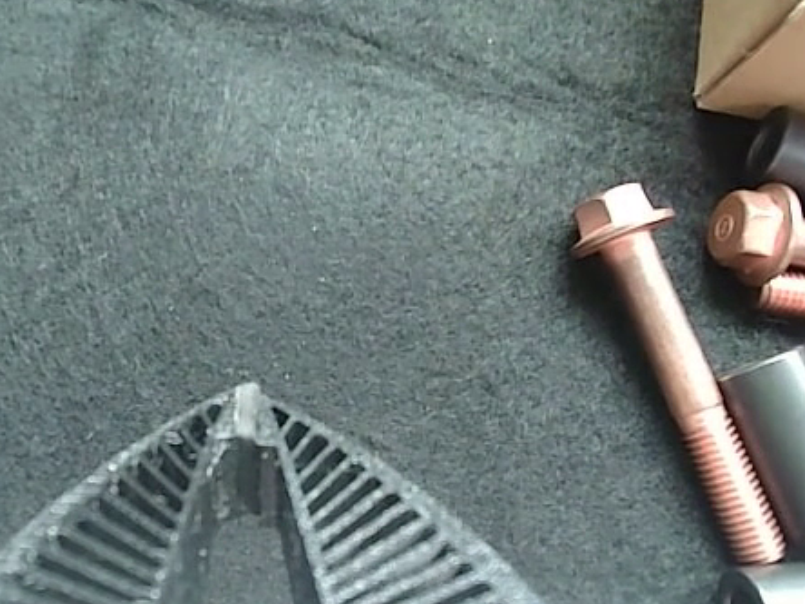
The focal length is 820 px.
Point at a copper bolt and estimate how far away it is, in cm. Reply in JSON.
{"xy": [615, 220], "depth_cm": 15.7}
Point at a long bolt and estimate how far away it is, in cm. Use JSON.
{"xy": [796, 294], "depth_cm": 16.2}
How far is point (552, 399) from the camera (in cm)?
15.7
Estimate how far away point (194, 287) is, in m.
0.155
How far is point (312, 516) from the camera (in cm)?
10.1
